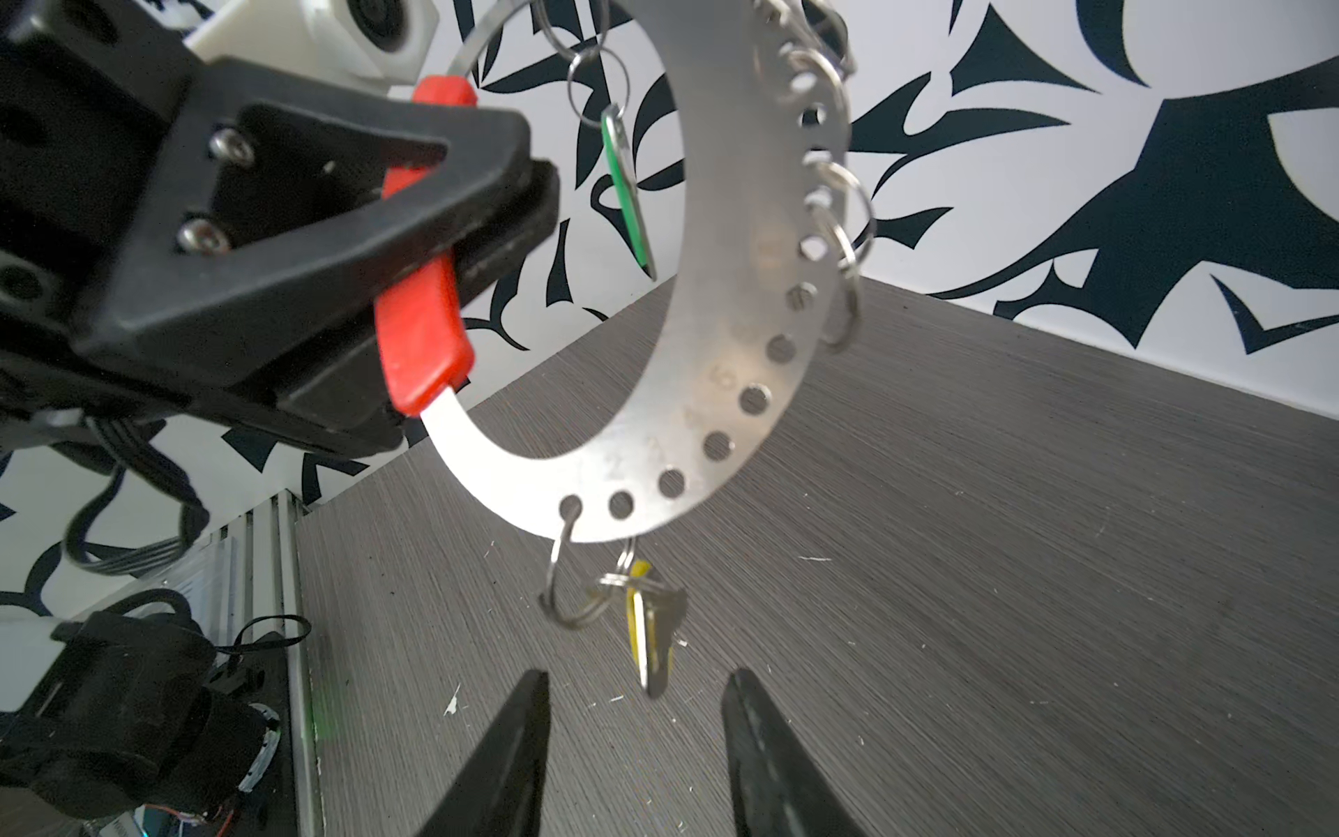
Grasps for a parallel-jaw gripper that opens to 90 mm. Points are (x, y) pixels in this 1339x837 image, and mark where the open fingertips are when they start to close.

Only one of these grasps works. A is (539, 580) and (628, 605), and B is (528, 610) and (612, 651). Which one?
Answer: A

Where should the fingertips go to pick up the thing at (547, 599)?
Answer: [[550, 643], [577, 603]]

